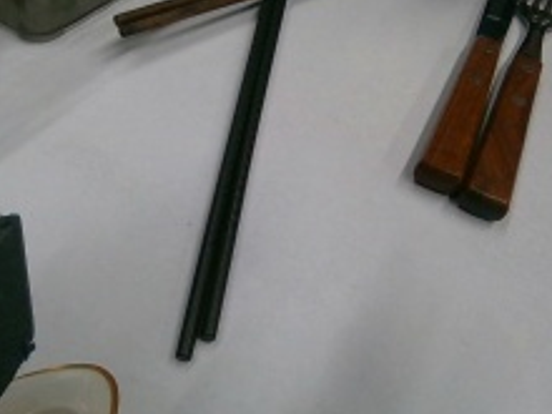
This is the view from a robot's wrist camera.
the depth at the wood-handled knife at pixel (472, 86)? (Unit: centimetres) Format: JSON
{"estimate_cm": 22.3}

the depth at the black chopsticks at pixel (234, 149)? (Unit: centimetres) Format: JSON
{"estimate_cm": 19.1}

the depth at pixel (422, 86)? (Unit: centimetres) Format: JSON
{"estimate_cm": 23.6}

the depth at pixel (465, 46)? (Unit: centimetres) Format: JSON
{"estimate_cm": 26.1}

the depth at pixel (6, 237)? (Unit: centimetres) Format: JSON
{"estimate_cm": 7.7}

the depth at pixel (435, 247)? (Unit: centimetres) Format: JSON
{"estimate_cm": 18.3}

